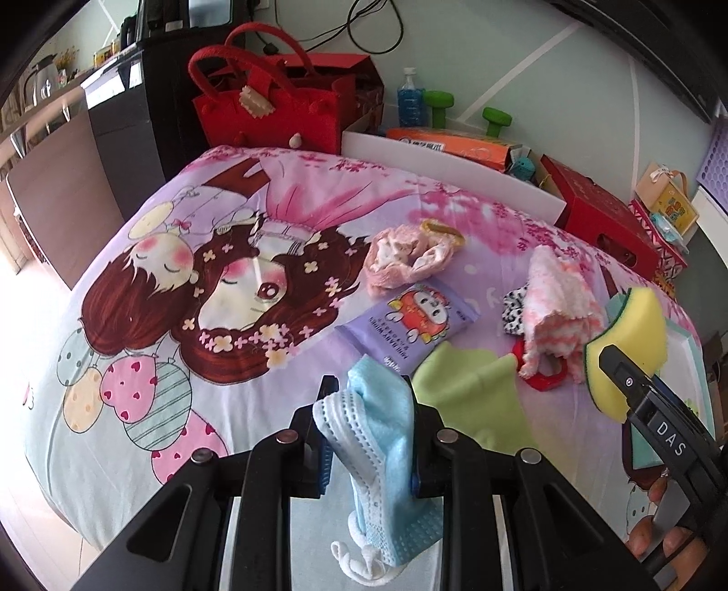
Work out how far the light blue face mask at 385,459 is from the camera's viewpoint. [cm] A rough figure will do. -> 8 cm, roughly.
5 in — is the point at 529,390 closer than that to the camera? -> No.
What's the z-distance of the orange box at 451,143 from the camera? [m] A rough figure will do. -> Somewhere near 0.40 m.
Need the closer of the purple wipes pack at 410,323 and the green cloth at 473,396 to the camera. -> I'd say the green cloth.
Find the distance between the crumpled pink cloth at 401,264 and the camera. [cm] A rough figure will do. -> The crumpled pink cloth at 401,264 sits about 22 cm away.
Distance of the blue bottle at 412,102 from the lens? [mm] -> The depth is 514 mm.
